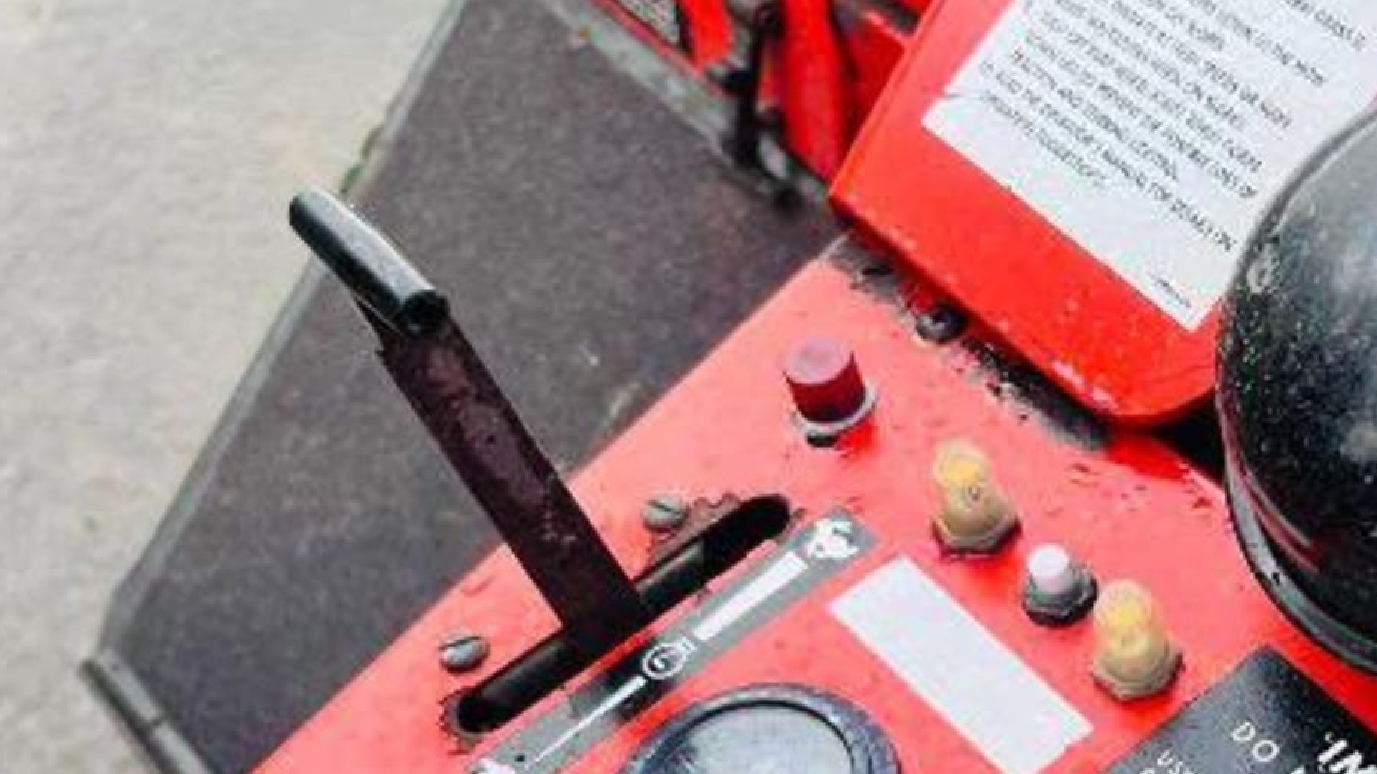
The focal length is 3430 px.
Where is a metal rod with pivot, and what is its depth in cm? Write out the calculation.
Pixel: (477, 424)
Edges: (311, 189), (620, 636)
Span in the image = sqrt((620 - 311)^2 + (636 - 189)^2) = 543 px
Real span: about 12.2 cm
Depth = focal length * real span / span in the image = 3430 * 12.2 / 543 = 77.1 cm
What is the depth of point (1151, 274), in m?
0.841
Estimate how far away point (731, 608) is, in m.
0.818
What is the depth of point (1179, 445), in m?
0.849
